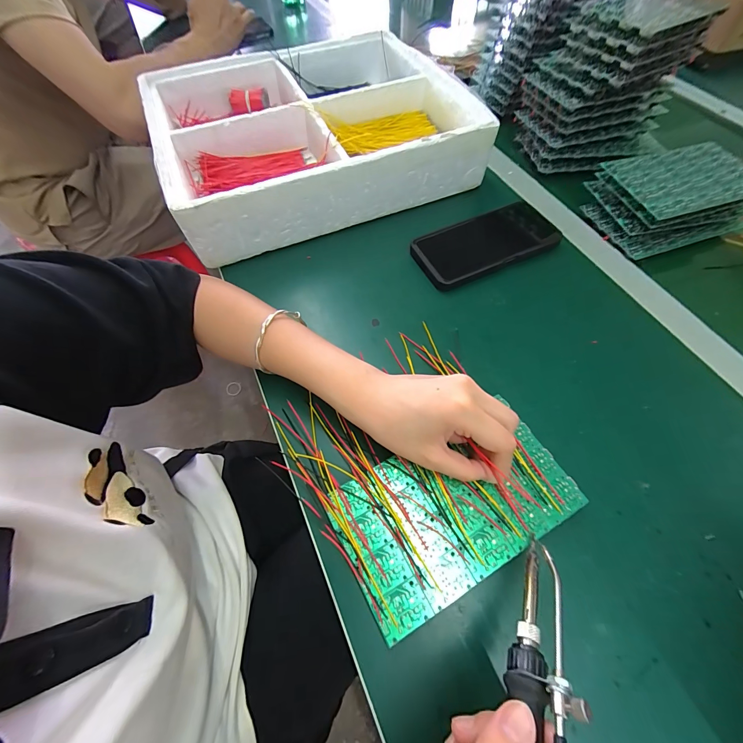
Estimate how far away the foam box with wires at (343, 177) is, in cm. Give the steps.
Opposite edges: (167, 207), (486, 107)
Real size ≈ 45.4 cm
Size in pixels = √((486 - 167)² + (207 - 107)²) = 334 px
Focal length ≈ 320 px
Distance from the camera = focal length · real size / size in pixels = 320 · 45.4 / 334 = 43.5 cm
